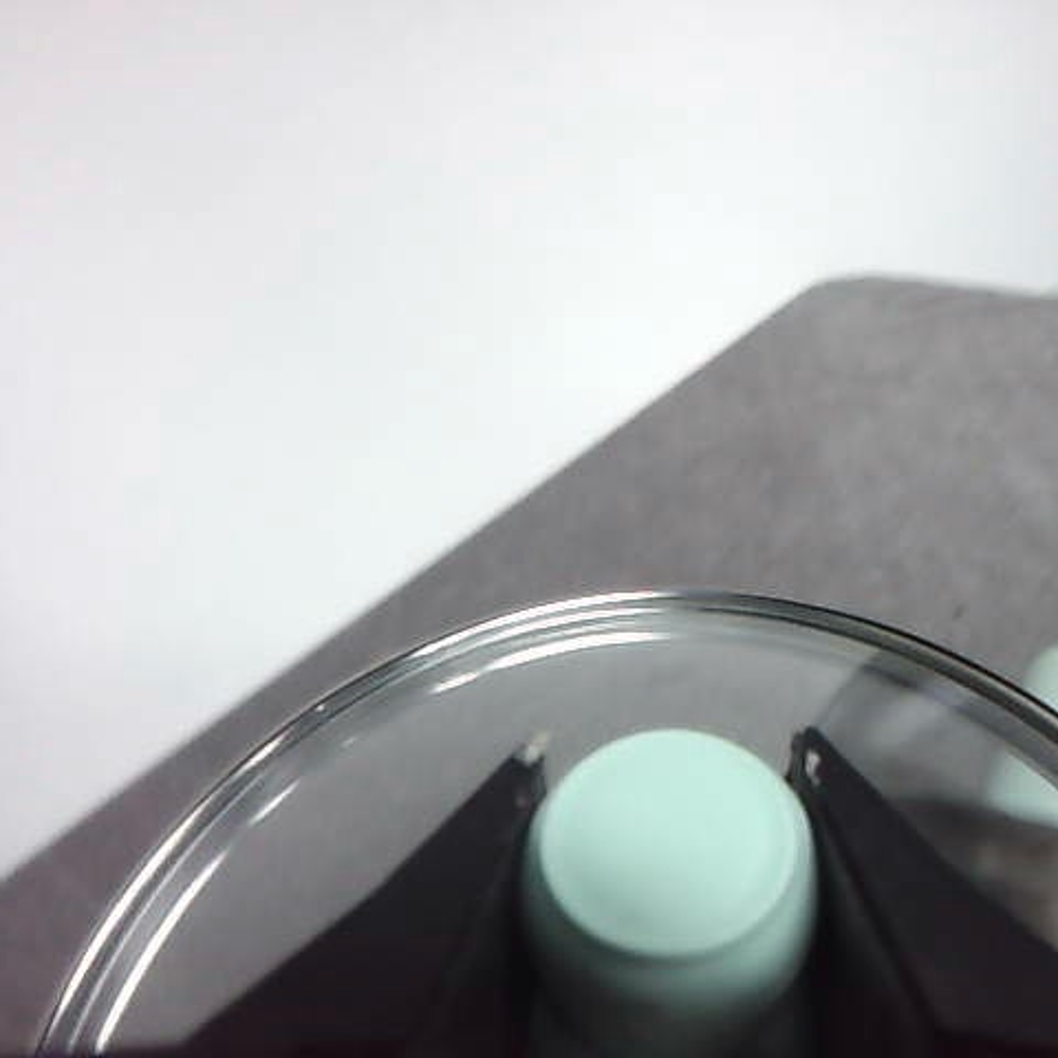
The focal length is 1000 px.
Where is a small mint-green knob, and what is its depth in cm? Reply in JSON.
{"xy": [668, 858], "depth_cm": 9.6}
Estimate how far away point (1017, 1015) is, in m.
0.068
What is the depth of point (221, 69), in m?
0.436
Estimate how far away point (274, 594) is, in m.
0.520
